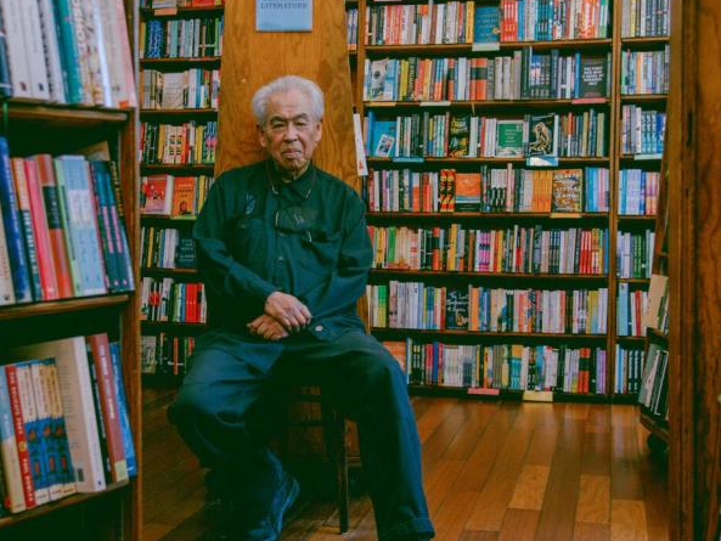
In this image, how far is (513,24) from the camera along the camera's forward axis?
177 inches

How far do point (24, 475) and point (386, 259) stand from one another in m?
3.26

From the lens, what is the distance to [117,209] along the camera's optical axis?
166 centimetres

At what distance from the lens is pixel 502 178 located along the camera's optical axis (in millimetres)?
4493

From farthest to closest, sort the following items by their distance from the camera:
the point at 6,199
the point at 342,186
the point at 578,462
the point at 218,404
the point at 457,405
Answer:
the point at 457,405 > the point at 578,462 > the point at 342,186 > the point at 218,404 > the point at 6,199

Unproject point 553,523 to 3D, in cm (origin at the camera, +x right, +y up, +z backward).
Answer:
(57, -76, -265)

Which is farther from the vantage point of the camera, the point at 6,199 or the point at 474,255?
the point at 474,255

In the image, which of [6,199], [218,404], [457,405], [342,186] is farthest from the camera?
[457,405]

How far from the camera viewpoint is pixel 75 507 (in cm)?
175

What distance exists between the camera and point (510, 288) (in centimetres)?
463

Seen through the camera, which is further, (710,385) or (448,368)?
(448,368)

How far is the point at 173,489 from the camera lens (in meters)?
2.93

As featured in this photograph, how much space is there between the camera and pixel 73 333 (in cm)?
175

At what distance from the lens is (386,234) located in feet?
15.2

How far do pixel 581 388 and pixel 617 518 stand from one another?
179 centimetres

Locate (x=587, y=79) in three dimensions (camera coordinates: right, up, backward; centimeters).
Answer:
(114, 96, -444)

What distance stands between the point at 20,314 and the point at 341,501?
1.36 metres

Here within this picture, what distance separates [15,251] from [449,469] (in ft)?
6.93

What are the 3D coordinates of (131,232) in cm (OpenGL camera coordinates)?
(-46, 8, -168)

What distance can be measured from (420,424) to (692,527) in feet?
7.40

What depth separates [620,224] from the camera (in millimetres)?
4531

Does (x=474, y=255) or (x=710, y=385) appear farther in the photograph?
(x=474, y=255)

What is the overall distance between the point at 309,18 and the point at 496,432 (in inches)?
76.5
